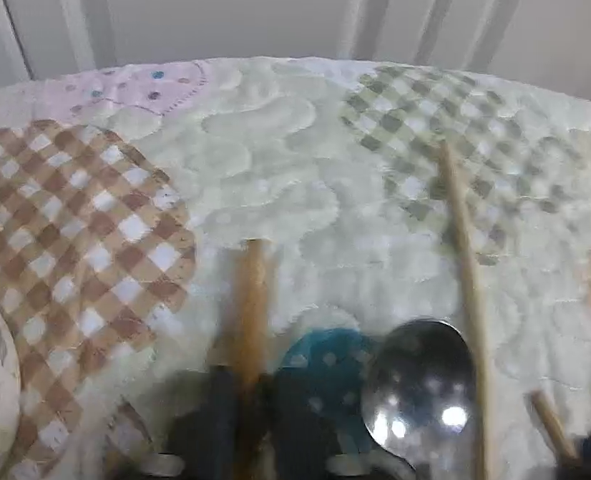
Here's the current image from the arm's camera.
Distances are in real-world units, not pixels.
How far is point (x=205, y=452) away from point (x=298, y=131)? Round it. 0.13 meters.
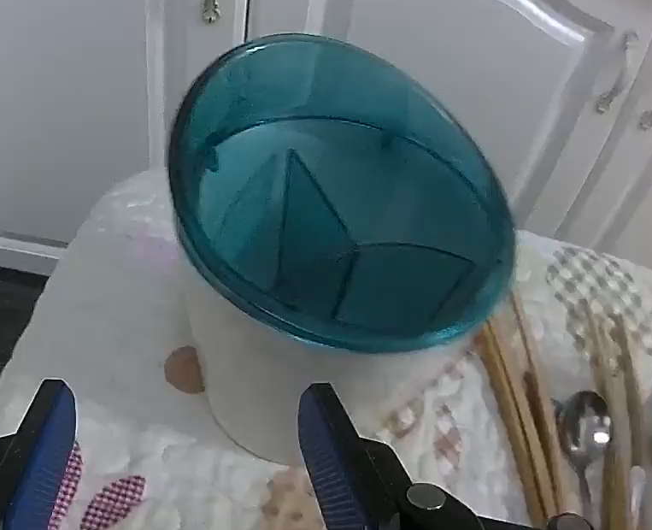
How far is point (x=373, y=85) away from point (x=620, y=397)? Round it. 0.25 meters.
